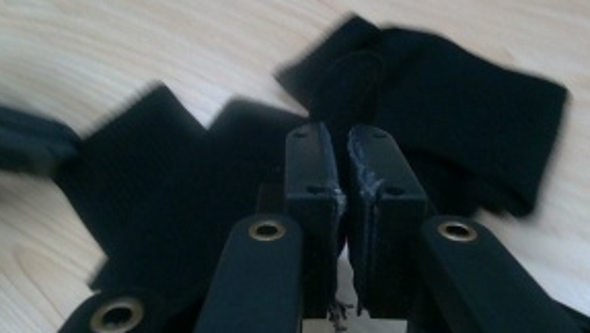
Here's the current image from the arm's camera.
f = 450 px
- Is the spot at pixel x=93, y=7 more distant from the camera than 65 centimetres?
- no
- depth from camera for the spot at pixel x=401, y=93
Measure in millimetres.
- 226 millimetres
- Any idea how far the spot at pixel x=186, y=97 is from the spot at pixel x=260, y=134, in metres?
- 0.054 metres
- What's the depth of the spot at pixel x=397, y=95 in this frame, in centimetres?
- 22.5 centimetres
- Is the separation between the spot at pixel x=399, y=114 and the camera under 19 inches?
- yes
